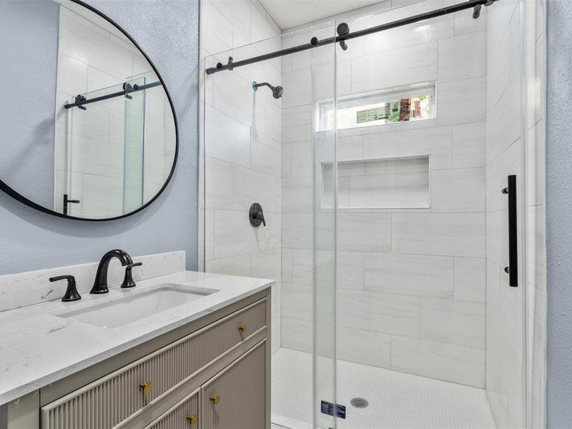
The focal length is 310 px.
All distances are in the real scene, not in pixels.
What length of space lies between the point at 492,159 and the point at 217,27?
180cm

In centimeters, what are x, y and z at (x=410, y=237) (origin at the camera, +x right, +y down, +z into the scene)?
(83, 15, 204)

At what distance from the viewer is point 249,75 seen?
1.93m

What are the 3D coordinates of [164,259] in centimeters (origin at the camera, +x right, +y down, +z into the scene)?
(-57, 21, 147)

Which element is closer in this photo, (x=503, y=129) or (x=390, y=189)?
(x=503, y=129)

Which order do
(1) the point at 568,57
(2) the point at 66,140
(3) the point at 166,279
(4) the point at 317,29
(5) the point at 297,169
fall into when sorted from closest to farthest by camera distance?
(1) the point at 568,57
(2) the point at 66,140
(3) the point at 166,279
(4) the point at 317,29
(5) the point at 297,169

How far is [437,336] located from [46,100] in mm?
2346

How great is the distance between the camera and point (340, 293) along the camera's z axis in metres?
2.18

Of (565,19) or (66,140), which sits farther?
(66,140)

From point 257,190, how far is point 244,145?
0.29 metres

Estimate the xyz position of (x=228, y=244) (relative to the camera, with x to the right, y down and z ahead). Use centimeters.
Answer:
(-34, 18, 185)

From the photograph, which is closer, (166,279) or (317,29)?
(166,279)

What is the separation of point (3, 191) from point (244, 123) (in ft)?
4.13

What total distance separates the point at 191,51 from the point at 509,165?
1720mm

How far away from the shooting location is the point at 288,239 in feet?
6.79

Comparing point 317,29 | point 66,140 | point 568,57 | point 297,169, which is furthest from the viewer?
point 297,169

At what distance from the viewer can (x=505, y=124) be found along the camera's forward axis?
144cm

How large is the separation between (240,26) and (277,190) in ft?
3.79

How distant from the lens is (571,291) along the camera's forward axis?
0.86 m

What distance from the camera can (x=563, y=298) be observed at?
36.2 inches

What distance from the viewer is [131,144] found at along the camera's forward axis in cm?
138

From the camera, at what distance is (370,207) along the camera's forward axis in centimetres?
212

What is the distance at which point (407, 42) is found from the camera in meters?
2.01
